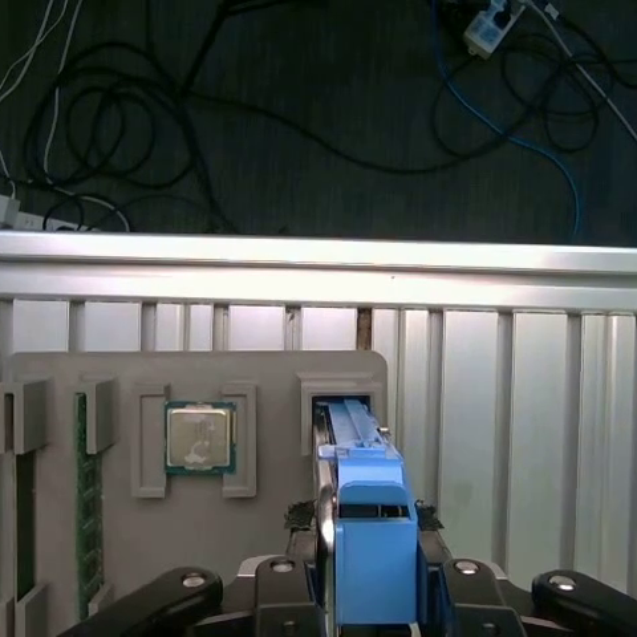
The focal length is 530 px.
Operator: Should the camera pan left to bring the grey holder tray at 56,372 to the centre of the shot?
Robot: yes
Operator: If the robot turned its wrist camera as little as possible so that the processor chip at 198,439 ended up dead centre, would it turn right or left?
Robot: left
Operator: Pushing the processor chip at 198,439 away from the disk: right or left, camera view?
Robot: left
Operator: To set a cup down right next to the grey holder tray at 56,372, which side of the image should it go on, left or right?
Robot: left
